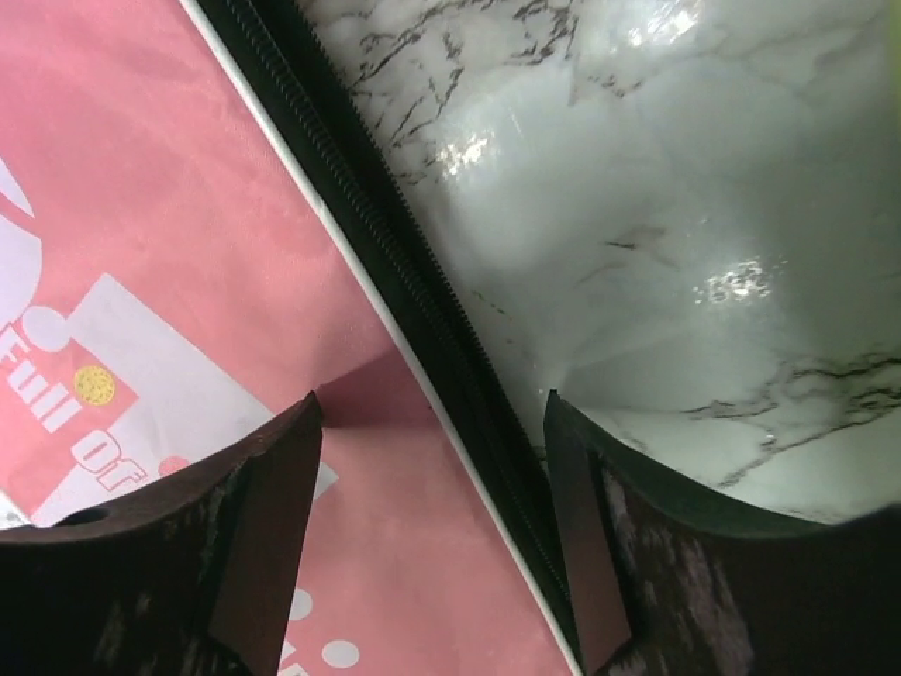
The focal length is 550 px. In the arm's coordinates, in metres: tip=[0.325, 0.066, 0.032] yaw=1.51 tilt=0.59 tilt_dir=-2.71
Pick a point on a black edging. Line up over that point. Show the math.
Black edging: at (273, 45)
Spot straight below the gripper: (431, 414)
Gap right in the image: about -0.039 m
Gap up in the image: about 0.091 m
Image right, in the arm's axes = (cos(yaw), sin(yaw)) = (cos(1.51), sin(1.51)) = (0.061, 0.998)
Image up, in the arm's axes = (-sin(yaw), cos(yaw)) = (-0.998, 0.061)
Move = gap right * image right + gap up * image up = -0.039 * (0.061, 0.998) + 0.091 * (-0.998, 0.061) = (-0.093, -0.033) m
Target = tip + move = (0.325, 0.066) + (-0.093, -0.033) = (0.232, 0.033) m
Distance to move = sqrt((-0.093)^2 + (-0.033)^2) = 0.099 m
Lined up before moving (within 0.02 m)? 0.099 >= 0.02, so no
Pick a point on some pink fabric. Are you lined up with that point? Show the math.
Pink fabric: at (176, 288)
Spot straight below the gripper: (431, 414)
Gap right in the image: about -0.063 m
Gap up in the image: about 0.034 m
Image right, in the arm's axes = (cos(yaw), sin(yaw)) = (cos(1.51), sin(1.51)) = (0.061, 0.998)
Image up, in the arm's axes = (-sin(yaw), cos(yaw)) = (-0.998, 0.061)
Move = gap right * image right + gap up * image up = -0.063 * (0.061, 0.998) + 0.034 * (-0.998, 0.061) = (-0.038, -0.061) m
Target = tip + move = (0.325, 0.066) + (-0.038, -0.061) = (0.287, 0.005) m
Distance to move = sqrt((-0.038)^2 + (-0.061)^2) = 0.072 m
Lined up (within 0.02 m)? 0.072 >= 0.02, so no
